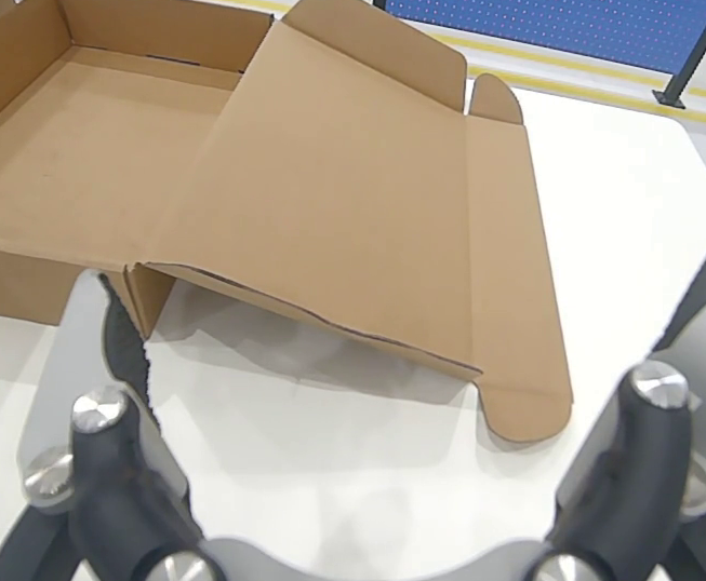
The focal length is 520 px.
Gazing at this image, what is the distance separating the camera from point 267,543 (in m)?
0.259

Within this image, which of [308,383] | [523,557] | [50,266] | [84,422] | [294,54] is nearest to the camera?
[523,557]

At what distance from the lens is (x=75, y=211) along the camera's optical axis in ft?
1.226

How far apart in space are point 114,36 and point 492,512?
528 mm

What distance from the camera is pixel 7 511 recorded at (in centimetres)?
25.5

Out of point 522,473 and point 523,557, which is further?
point 522,473

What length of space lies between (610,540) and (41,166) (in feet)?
1.467

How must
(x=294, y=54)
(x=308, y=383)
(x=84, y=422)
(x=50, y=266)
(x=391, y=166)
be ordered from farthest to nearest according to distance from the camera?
(x=294, y=54) > (x=391, y=166) > (x=308, y=383) > (x=50, y=266) > (x=84, y=422)

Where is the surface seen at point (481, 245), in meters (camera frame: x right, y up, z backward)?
(0.100, 0.034, -0.394)

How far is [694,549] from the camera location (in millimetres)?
78

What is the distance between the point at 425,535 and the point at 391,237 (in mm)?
182

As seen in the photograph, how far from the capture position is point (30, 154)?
0.404 meters

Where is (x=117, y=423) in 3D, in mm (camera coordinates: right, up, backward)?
(-37, -21, -85)

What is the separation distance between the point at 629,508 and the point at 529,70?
2.561 m

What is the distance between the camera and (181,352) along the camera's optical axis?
1.039 ft

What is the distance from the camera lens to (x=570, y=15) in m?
2.184

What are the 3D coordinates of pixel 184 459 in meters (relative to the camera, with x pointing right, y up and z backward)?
(-0.087, -0.087, -0.279)

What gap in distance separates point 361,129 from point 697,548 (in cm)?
37.8

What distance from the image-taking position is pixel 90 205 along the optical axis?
1.243 feet

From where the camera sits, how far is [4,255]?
10.66 inches

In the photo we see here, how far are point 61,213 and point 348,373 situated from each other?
0.771 feet

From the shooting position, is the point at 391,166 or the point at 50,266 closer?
the point at 50,266

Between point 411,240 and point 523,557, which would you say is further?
point 411,240
